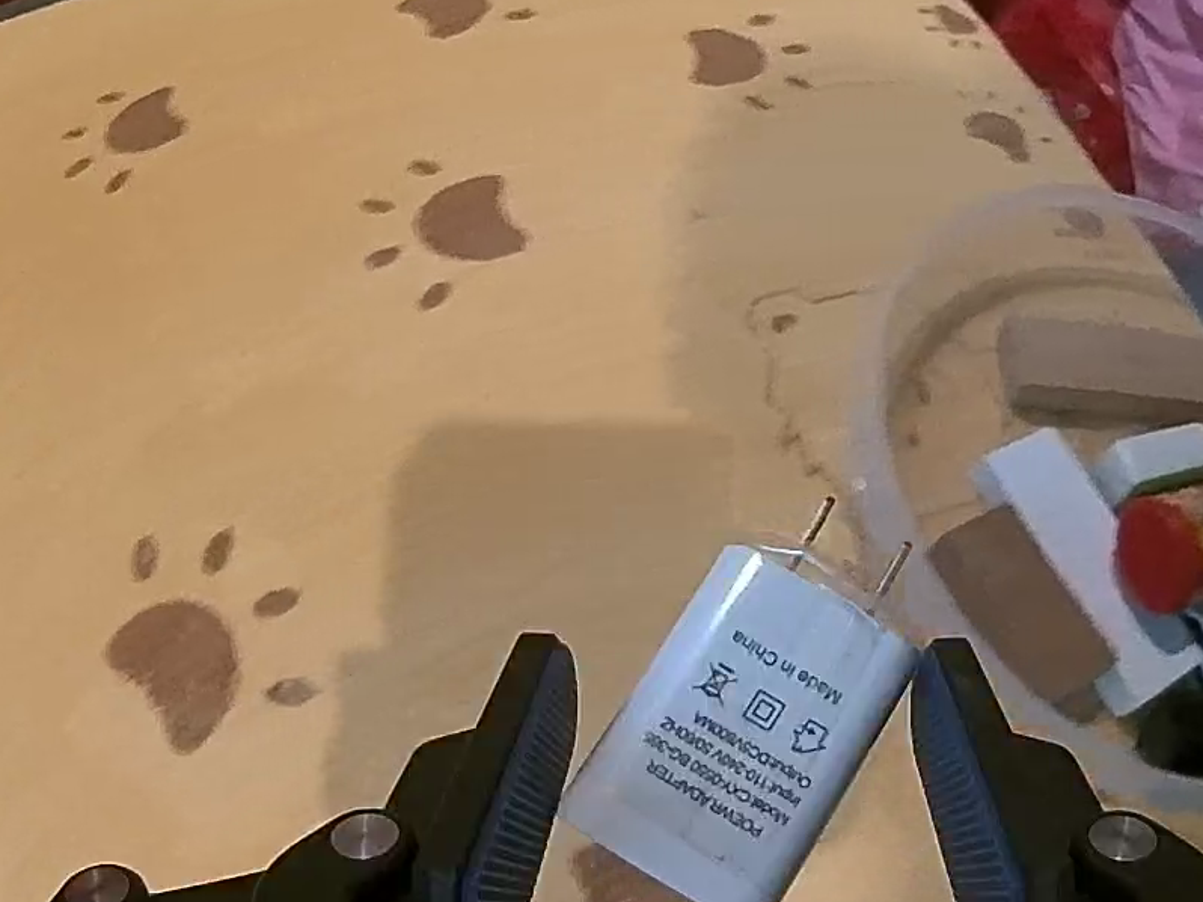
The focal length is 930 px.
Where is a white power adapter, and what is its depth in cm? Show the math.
Location: (745, 738)
Edges: (666, 642), (861, 759)
Size in the image = √((861 − 666)² + (759 − 642)²) = 227 px
Real size ≈ 2.8 cm
Distance from the camera = focal length × real size ÷ size in the image = 930 × 2.8 ÷ 227 = 11.5 cm
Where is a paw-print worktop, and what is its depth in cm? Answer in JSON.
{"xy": [134, 331], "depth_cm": 27.3}
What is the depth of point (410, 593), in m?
0.244
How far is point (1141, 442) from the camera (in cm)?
27.1
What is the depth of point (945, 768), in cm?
10.3
